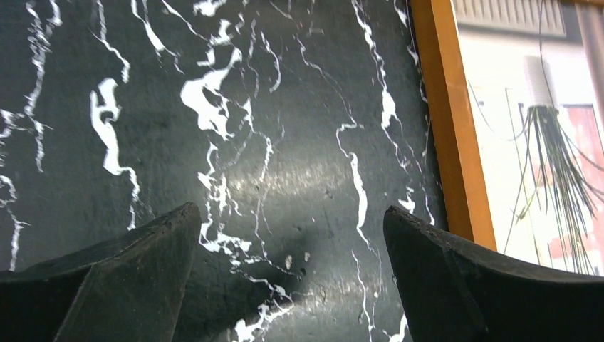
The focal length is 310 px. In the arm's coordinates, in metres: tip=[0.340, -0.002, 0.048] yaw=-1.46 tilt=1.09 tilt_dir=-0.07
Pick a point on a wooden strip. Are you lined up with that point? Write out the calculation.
Wooden strip: pixel (462, 177)
Spot straight below the gripper: (272, 214)
Offset right in the image ≈ 0.128 m
Offset up in the image ≈ 0.025 m
Image right, in the arm's axes = (cos(yaw), sin(yaw)) = (cos(-1.46), sin(-1.46)) = (0.111, -0.994)
Image up, in the arm's axes = (-sin(yaw), cos(yaw)) = (0.994, 0.111)
Move = offset right · image right + offset up · image up = 0.128 · (0.111, -0.994) + 0.025 · (0.994, 0.111) = (0.039, -0.124) m
Goal = tip + move = (0.340, -0.002) + (0.039, -0.124) = (0.379, -0.126) m
Distance to move = √(0.039² + (-0.124)²) = 0.130 m
Lined up (within 0.02 m)? 0.130 ≥ 0.02, so no
